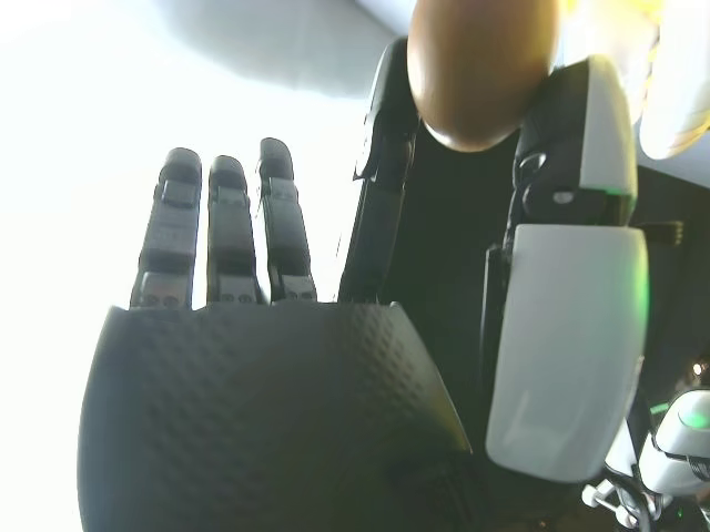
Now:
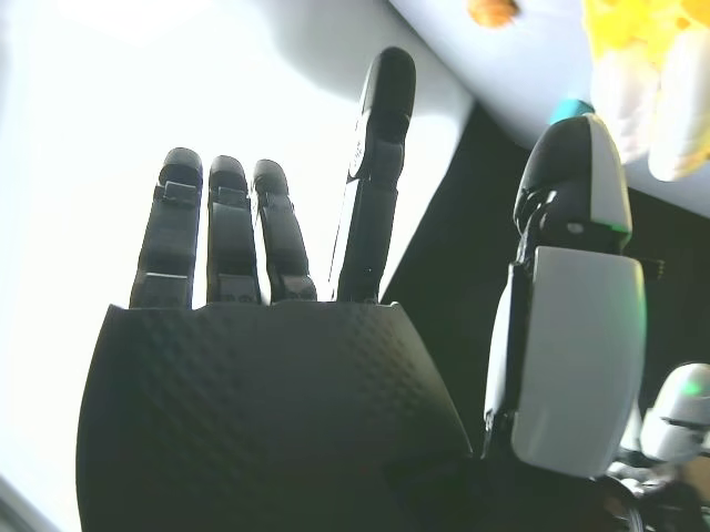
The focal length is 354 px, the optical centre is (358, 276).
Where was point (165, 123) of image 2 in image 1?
[28, 145]
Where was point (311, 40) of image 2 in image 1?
[205, 16]
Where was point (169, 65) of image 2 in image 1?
[14, 71]
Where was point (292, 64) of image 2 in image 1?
[186, 50]
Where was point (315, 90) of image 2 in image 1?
[223, 78]
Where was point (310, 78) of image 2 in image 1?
[213, 64]
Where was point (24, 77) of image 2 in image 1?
out of view
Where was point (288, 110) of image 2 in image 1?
[192, 107]
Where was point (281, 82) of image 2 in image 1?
[175, 74]
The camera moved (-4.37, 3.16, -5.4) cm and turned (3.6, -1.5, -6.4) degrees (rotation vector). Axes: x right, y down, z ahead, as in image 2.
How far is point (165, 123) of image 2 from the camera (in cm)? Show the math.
Same point in image 1: (28, 145)
Lens distortion: too large to triangulate
Estimated depth ≈ 29.1 cm
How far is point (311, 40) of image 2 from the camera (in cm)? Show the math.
Same point in image 1: (205, 16)
Lens distortion: too large to triangulate
Estimated depth ≈ 33.2 cm
